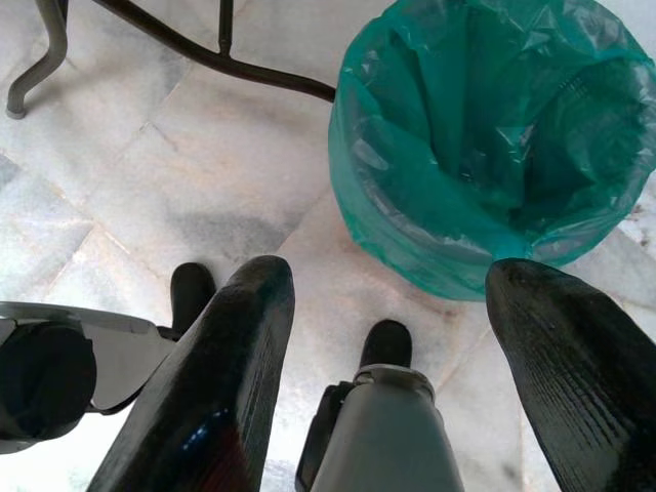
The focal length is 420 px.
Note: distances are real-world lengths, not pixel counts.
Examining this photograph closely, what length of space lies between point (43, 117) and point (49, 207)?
16.4 centimetres

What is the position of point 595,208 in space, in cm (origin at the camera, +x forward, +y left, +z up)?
(34.8, -22.3, 2.9)

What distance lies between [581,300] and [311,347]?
1.915 feet

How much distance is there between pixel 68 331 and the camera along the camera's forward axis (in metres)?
0.305

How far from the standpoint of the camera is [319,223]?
0.648 metres

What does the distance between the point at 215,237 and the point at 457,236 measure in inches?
16.92

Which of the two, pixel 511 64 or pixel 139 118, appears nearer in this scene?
pixel 511 64

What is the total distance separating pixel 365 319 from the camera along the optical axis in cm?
62.7

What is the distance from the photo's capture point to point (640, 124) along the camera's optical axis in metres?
0.352

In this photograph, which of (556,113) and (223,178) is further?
(223,178)

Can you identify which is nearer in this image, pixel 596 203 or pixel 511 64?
pixel 596 203

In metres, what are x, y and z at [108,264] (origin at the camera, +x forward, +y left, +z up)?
(0.672, 0.365, -0.037)

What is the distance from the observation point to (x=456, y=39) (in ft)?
1.310

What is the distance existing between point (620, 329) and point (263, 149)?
0.647 metres

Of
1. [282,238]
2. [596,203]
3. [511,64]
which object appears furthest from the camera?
[282,238]

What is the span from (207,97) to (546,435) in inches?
28.28

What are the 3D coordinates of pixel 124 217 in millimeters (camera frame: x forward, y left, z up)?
(679, 341, 41)

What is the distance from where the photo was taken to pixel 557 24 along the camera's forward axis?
0.364 metres

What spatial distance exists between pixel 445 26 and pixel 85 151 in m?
0.615

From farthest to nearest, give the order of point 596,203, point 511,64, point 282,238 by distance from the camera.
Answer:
point 282,238
point 511,64
point 596,203

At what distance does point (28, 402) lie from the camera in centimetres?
27.1

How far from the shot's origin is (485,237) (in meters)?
0.341

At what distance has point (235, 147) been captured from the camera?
26.58 inches
